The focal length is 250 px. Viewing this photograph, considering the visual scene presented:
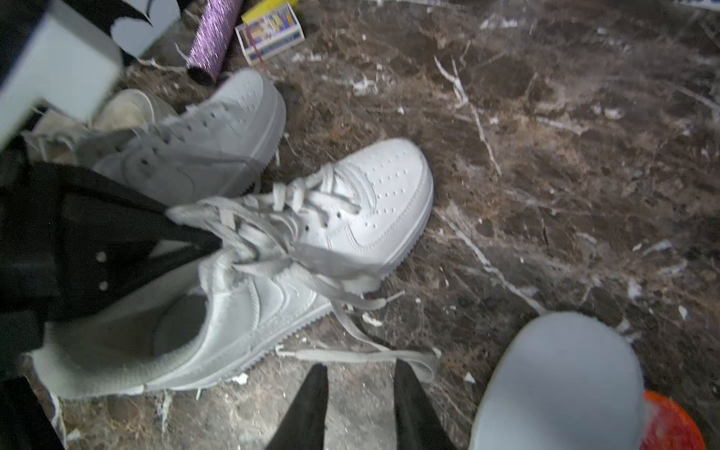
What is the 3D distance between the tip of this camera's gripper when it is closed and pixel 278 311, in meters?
0.094

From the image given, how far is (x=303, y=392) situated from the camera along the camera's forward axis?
0.255 feet

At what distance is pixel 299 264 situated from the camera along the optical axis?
16.7 centimetres

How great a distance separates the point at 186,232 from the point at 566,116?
1.166 ft

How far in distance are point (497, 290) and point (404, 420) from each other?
0.177m

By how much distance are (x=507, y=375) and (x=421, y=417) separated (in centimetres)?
16.0

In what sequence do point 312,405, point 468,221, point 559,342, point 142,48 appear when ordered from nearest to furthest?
point 312,405, point 559,342, point 468,221, point 142,48

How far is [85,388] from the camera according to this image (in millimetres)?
128

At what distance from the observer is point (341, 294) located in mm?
182

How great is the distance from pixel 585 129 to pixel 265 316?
333mm

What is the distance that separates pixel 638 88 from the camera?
0.255 m

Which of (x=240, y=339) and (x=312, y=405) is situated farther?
(x=240, y=339)

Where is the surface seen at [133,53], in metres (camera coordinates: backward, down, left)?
(-0.461, -0.305, 0.408)

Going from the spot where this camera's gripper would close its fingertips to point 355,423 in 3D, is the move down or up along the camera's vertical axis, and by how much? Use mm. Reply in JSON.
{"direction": "down", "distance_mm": 91}

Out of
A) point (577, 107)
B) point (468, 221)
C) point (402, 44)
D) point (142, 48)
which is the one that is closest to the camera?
point (468, 221)

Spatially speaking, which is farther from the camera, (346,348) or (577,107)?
(577,107)

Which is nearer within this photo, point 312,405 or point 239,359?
point 312,405

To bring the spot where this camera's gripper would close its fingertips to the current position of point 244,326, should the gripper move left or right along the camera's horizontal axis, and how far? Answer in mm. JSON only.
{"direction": "left", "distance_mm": 71}

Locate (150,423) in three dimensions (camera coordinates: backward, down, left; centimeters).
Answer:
(-22.4, 15.9, 18.4)

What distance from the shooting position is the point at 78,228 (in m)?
0.115

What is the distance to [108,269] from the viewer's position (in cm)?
14.0

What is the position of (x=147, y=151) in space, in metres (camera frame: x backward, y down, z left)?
(-0.193, -0.057, 0.160)

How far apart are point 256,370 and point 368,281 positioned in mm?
129

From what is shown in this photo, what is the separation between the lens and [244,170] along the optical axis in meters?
0.270

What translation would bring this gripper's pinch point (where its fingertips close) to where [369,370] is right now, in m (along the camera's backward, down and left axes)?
(-0.115, 0.057, -0.011)

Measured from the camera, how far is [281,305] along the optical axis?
171 millimetres

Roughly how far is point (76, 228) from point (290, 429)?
0.131 m
